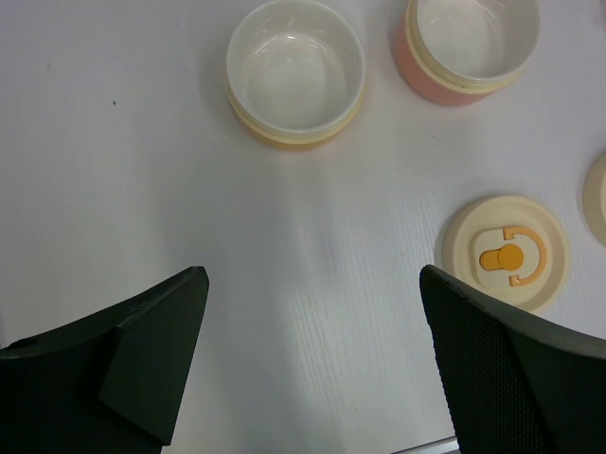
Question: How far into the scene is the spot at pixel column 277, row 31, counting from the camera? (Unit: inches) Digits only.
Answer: 12.4

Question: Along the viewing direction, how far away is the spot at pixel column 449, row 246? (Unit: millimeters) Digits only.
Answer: 339

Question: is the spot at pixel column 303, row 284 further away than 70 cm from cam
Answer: Nope.

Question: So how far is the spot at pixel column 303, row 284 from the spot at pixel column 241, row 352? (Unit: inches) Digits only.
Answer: 3.2

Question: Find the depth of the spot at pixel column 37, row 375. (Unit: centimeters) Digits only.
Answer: 6.1

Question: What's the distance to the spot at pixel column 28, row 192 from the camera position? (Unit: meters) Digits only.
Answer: 0.317

